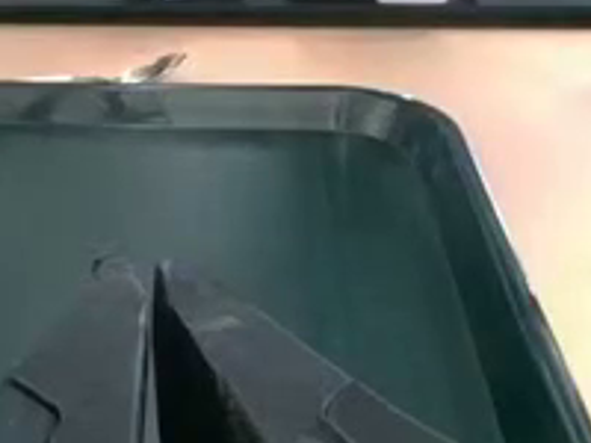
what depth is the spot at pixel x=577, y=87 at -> Roughly 65.2 centimetres.
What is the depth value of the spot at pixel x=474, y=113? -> It's roughly 61.3 centimetres from the lens.
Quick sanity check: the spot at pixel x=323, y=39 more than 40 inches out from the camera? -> no
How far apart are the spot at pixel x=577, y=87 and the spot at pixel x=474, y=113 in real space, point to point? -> Just about 8.1 centimetres.
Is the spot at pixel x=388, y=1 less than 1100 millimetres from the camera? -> yes
